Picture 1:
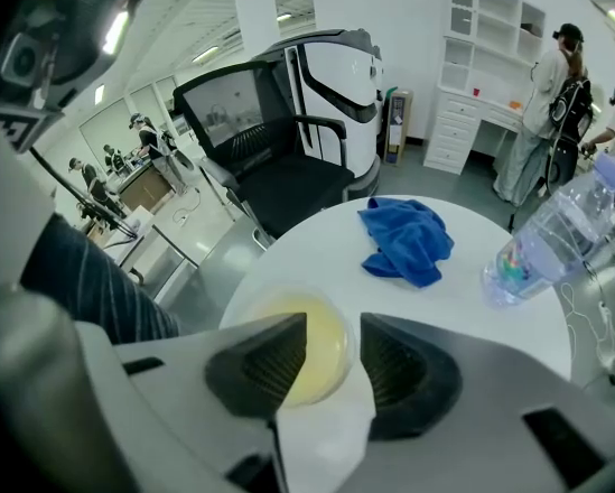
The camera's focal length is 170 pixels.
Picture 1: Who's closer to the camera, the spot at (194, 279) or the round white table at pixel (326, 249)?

the round white table at pixel (326, 249)

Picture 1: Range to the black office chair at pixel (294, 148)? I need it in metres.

0.890 m

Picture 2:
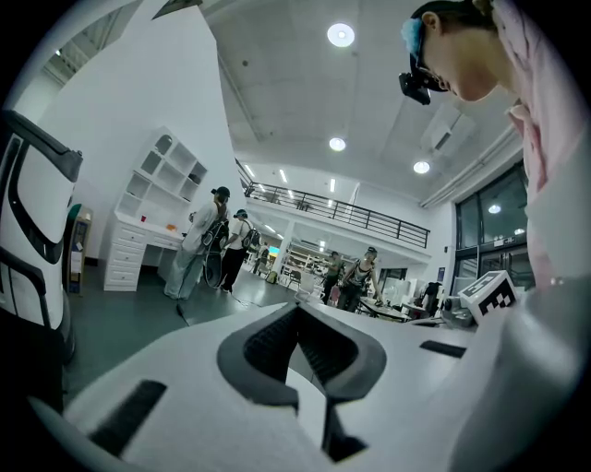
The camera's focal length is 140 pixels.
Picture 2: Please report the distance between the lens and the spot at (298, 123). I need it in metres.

4.716 m

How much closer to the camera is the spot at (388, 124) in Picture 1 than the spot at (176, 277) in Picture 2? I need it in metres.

0.227 m

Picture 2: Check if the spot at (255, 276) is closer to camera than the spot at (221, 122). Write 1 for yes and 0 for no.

0

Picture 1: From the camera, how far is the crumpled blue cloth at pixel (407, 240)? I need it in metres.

0.173 m

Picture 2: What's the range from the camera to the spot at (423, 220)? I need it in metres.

4.533 m

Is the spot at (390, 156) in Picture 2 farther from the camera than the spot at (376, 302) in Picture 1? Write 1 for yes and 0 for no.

1

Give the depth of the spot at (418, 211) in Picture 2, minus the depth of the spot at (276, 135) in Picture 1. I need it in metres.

3.938 m

